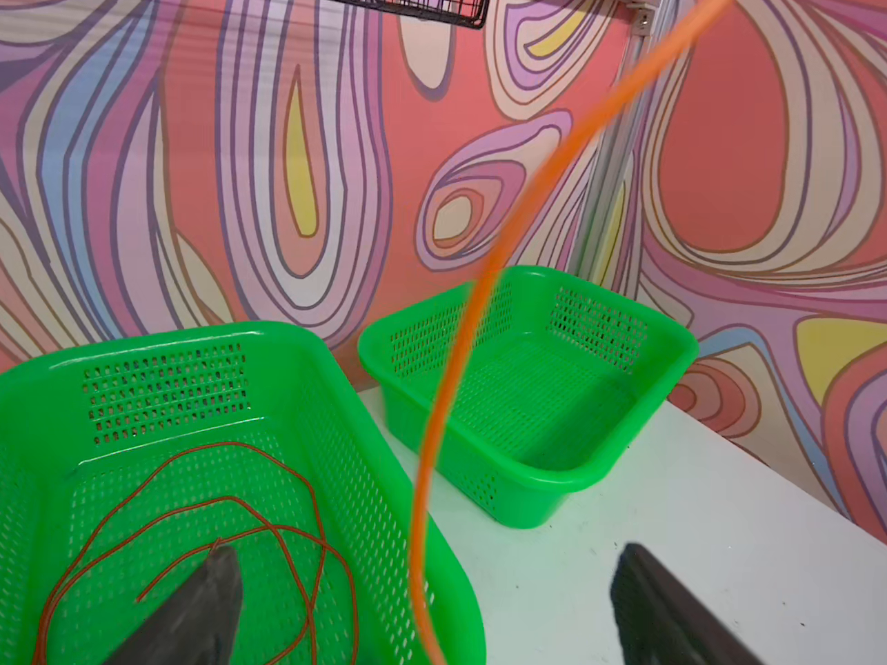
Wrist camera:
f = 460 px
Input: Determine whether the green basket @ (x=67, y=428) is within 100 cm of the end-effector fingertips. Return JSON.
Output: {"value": true}
